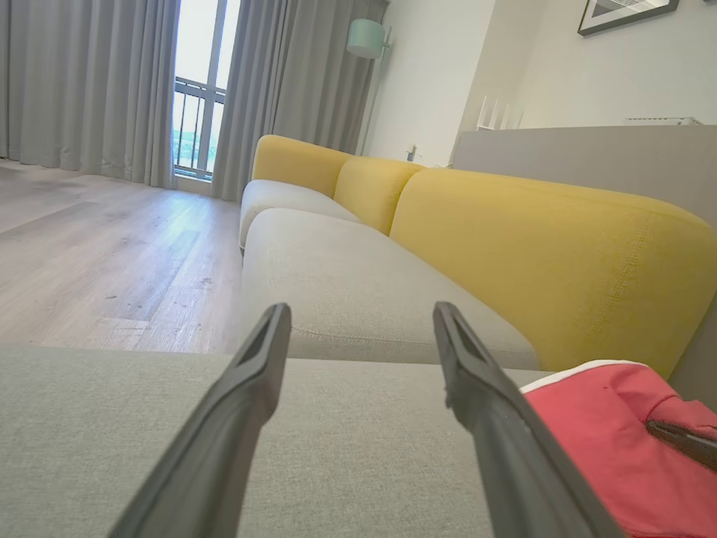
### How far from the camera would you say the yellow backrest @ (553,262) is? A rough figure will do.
Around 0.80 m.

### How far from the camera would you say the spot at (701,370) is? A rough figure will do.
Around 0.76 m.

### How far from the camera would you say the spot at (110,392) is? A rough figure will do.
Around 0.28 m.

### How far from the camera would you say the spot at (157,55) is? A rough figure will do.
Around 3.00 m.

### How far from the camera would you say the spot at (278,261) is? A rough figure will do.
Around 0.82 m.

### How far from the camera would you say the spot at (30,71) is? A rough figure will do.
Around 2.75 m.

